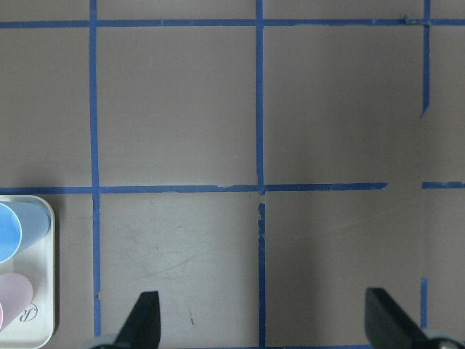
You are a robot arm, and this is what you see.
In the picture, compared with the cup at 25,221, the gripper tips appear lower.
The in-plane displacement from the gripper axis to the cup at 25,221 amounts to 273 mm left and 27 mm down.
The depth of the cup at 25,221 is 415 mm.
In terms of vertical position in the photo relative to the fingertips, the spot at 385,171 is further up.
